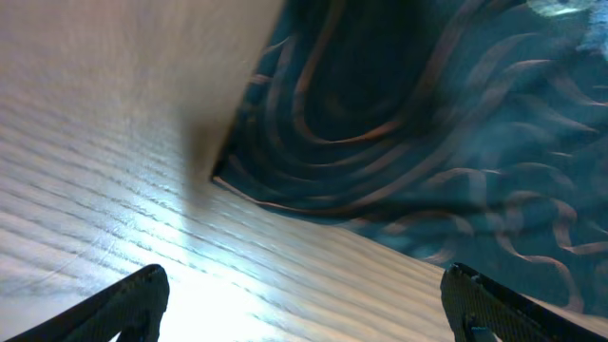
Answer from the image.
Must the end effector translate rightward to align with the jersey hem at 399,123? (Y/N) Y
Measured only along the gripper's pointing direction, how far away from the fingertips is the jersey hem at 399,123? Approximately 3.5 in.
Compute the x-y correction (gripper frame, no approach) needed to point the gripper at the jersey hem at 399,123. Right 2.0 in, up 0.9 in.
